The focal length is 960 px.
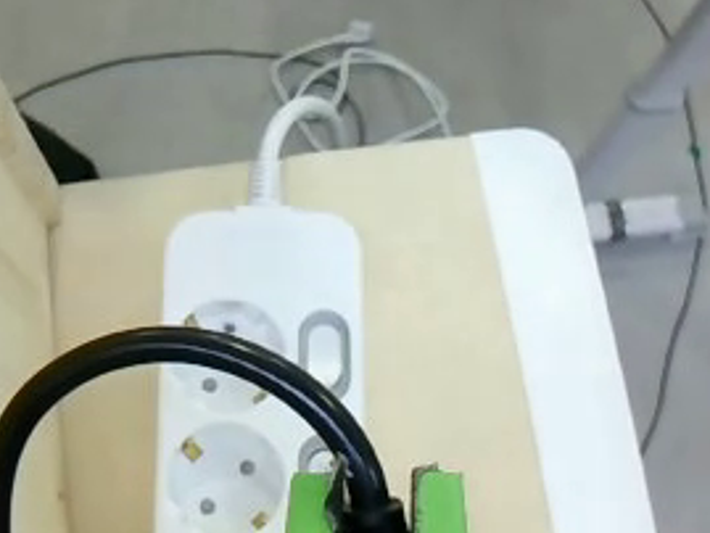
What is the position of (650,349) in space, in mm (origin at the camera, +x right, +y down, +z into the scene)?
(434, 121, 1355)

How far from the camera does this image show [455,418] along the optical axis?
34.6cm

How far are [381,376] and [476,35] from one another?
121.5 centimetres

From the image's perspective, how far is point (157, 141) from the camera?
4.552 feet

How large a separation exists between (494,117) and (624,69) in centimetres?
24.7

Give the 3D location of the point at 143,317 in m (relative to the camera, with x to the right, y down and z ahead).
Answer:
(-0.081, 0.020, 0.363)

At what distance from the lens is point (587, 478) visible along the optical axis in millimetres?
343

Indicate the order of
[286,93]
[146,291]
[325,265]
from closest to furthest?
[325,265] → [146,291] → [286,93]

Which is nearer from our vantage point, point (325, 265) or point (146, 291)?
point (325, 265)

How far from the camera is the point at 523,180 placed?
14.87 inches

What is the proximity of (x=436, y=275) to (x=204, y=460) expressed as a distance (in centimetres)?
11.7

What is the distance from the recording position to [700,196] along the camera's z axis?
1436mm

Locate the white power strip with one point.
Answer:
(241, 315)

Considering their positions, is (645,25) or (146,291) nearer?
(146,291)

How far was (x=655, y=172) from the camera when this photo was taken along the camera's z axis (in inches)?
56.78

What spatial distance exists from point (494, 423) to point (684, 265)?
1145mm

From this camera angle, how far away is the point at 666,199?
1.406 metres

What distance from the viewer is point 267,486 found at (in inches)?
11.71
